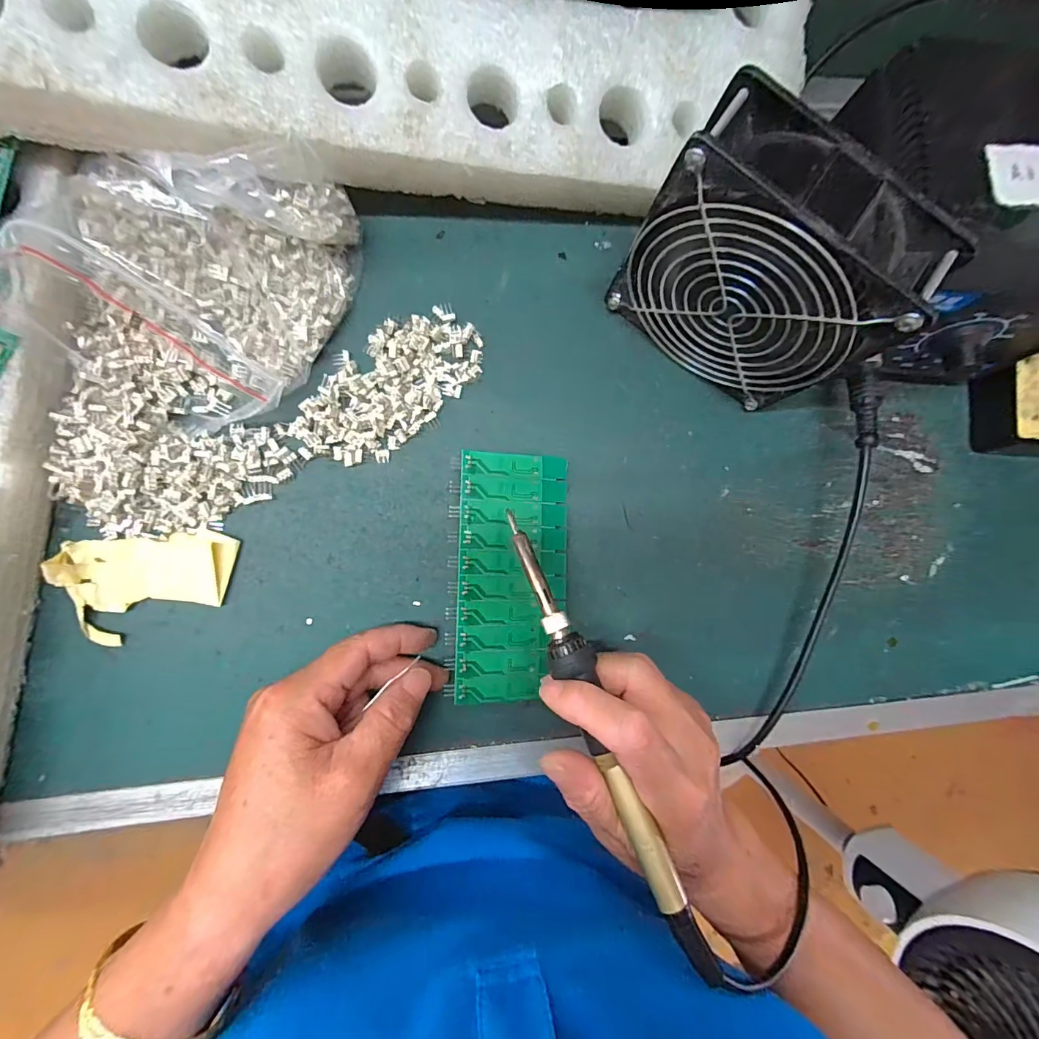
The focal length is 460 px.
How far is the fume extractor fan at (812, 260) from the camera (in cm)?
23.3
